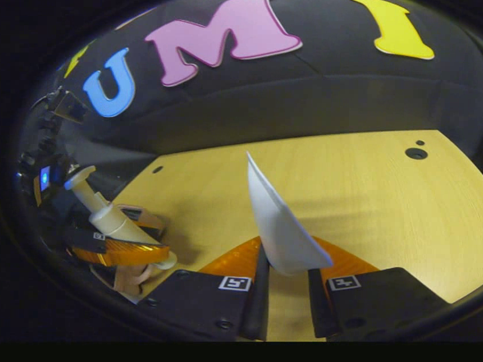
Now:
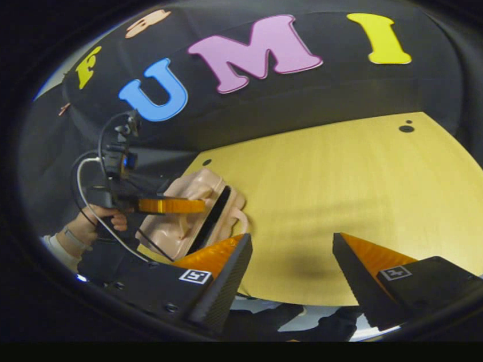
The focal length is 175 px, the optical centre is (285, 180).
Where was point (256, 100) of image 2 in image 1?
[208, 95]
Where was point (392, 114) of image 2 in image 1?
[399, 130]
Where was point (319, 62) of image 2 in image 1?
[297, 43]
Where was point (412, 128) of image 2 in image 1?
[424, 152]
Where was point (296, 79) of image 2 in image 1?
[264, 68]
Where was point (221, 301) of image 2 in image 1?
on the gripper
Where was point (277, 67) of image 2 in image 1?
[235, 51]
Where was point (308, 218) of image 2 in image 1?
hidden
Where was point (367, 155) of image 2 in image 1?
[349, 191]
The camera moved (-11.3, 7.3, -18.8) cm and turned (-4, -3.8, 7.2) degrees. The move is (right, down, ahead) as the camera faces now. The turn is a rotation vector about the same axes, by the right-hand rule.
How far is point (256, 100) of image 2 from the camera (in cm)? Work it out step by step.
In image 1: (208, 95)
Lens distortion: too large to triangulate
Estimated depth ≈ 55.8 cm
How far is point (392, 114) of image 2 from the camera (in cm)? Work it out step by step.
In image 1: (399, 130)
Lens distortion: too large to triangulate
Estimated depth ≈ 56.1 cm
